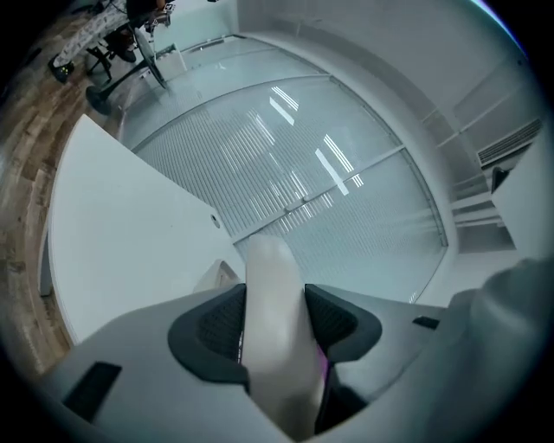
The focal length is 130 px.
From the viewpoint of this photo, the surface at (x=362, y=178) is 750 mm away.
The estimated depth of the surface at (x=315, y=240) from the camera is 671 mm.
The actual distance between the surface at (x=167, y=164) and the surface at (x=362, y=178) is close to 1283 mm.
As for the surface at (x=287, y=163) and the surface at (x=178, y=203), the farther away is the surface at (x=287, y=163).
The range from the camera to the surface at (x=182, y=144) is 711 mm.
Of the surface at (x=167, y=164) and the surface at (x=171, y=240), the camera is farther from the surface at (x=167, y=164).
